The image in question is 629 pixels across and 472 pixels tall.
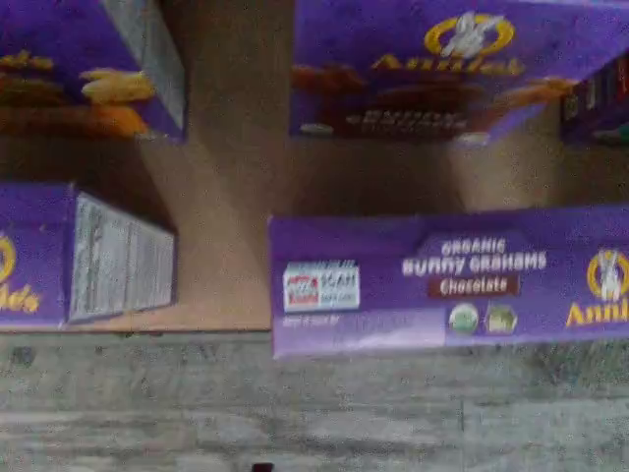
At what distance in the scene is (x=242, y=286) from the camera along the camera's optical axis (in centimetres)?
39.3

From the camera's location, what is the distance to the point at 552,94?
0.30 m

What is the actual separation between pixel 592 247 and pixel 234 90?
10.67 inches

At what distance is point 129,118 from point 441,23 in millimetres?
188

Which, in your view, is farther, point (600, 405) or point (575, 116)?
point (600, 405)

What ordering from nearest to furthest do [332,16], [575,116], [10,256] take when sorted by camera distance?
[10,256] < [332,16] < [575,116]

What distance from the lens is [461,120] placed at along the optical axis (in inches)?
13.51

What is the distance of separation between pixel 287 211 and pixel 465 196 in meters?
0.12

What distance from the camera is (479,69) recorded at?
266mm

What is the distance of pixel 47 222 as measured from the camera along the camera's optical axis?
19.0 cm

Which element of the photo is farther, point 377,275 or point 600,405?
point 600,405

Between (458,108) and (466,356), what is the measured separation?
0.22 metres

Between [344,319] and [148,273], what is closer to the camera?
[344,319]

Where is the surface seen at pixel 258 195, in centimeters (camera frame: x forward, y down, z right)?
(39.7, -3.5, -4.3)

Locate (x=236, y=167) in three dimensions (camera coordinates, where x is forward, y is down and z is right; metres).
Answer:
(0.397, -0.053, -0.058)

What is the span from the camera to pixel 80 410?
447 millimetres

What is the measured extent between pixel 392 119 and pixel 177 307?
0.600 feet

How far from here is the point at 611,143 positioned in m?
0.41

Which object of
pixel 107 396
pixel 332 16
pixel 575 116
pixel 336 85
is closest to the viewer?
pixel 332 16

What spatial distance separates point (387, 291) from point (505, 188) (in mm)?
247

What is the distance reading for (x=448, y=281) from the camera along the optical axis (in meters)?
0.19

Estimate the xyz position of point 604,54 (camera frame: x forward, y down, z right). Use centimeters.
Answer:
(24.9, -8.0, 11.8)

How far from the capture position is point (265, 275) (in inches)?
15.55
